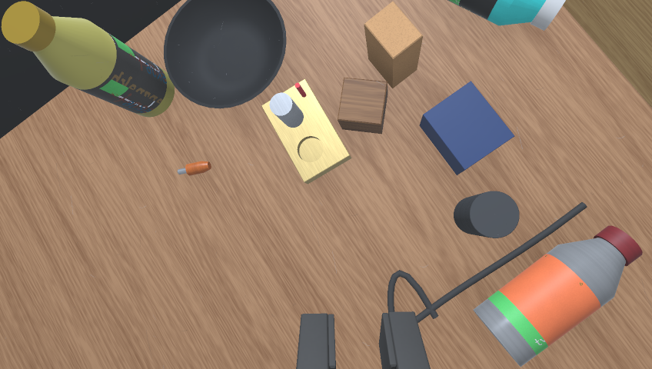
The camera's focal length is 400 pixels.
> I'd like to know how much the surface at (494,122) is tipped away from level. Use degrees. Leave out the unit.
0
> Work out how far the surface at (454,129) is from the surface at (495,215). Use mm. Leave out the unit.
81
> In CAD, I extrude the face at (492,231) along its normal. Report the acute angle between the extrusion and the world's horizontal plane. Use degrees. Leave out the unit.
90
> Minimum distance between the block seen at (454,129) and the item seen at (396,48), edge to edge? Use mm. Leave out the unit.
44
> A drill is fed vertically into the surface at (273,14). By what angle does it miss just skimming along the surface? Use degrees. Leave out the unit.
36
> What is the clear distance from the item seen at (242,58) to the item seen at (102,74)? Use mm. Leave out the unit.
9
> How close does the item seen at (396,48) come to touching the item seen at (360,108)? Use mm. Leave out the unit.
7
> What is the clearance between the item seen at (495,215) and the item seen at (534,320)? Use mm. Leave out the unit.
40
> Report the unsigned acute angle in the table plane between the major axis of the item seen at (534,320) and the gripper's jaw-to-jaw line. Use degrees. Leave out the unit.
37
